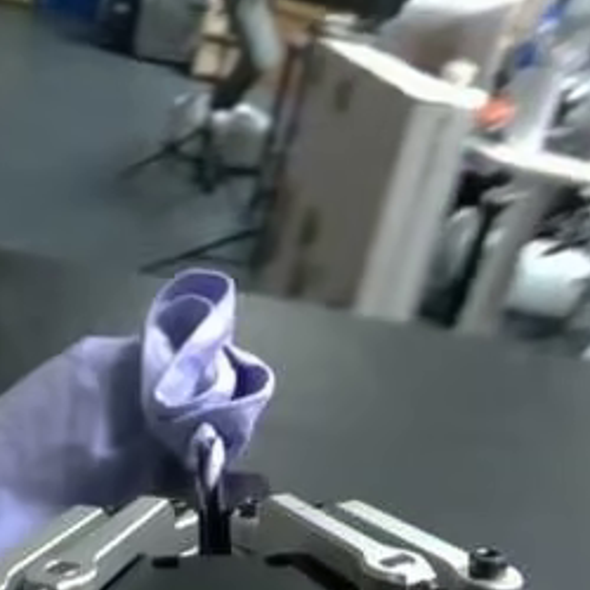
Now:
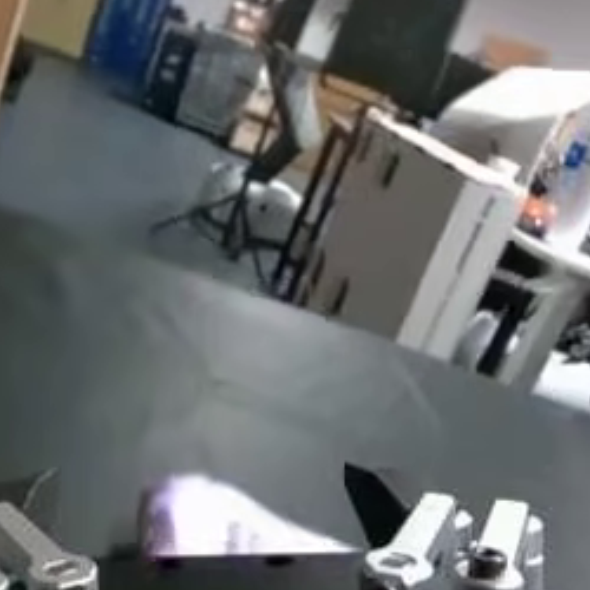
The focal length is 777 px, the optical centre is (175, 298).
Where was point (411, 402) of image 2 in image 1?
[352, 378]
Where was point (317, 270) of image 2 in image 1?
[288, 199]
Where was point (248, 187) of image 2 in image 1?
[214, 117]
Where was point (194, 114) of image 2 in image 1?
[153, 44]
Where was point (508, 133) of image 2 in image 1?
[464, 29]
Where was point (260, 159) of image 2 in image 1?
[223, 84]
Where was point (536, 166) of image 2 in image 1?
[498, 57]
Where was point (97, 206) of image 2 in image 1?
[66, 159]
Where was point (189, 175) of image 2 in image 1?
[155, 112]
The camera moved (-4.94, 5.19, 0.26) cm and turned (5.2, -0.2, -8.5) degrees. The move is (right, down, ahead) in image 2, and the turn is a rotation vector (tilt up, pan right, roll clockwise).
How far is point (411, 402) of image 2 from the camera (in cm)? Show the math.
Match in image 1: (352, 378)
Lens distortion: small
Without the rotation = (352, 378) rotated by (-5.2, 0.2, 8.5) degrees = (338, 476)
Shift in y = 476 − 402 = 74 px
Pixels from centre = 476 − 298 = 178 px
Depth = (focal length × move down − pixels from centre × move ahead) ÷ shift = (777 × 5.19 − 178 × 0.26) ÷ 74 = (4032.63 − 46.28) ÷ 74 = 3986.35 ÷ 74 = 53.9 cm
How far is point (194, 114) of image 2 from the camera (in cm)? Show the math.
Match in image 1: (153, 44)
Lens distortion: small
Without the rotation = (153, 44) rotated by (-5.2, 0.2, 8.5) degrees = (188, 120)
Shift in x = 188 − 194 = -6 px, too small to triangulate
Depth ≈ 632.6 cm
